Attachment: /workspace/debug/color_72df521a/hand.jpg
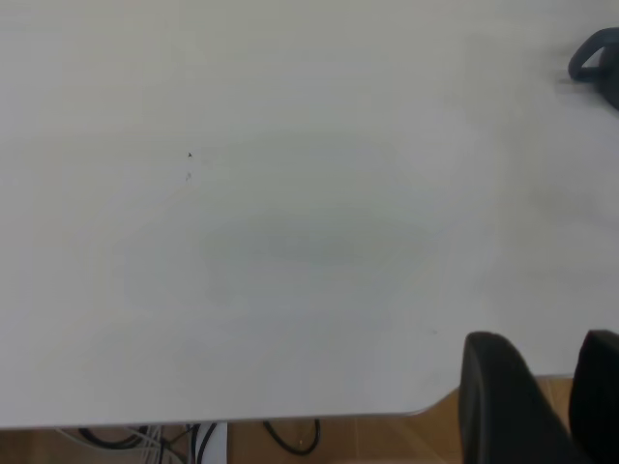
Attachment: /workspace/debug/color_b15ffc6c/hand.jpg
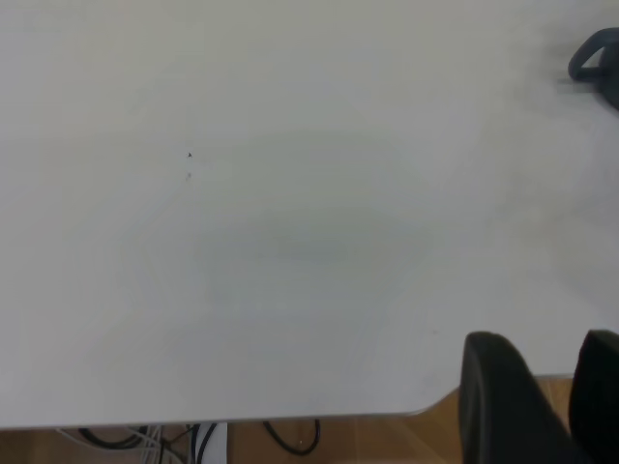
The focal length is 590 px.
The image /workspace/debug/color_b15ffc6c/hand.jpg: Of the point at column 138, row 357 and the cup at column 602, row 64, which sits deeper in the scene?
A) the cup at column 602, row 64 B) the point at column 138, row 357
A
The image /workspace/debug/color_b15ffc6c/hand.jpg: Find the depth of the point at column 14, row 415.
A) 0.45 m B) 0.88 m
A
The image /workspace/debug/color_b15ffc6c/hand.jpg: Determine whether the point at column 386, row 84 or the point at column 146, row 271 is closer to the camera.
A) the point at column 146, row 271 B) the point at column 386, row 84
A
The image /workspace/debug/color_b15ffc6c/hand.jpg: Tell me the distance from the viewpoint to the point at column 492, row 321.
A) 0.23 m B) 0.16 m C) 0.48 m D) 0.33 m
C
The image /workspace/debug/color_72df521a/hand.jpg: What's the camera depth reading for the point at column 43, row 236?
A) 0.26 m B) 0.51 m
B
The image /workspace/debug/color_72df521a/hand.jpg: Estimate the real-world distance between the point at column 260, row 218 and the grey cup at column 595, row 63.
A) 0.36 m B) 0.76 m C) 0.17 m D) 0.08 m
A
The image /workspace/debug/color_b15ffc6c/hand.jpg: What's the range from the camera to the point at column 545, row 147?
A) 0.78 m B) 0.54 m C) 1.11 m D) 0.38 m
B
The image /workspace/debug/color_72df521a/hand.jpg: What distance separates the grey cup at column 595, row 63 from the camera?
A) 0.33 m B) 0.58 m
B
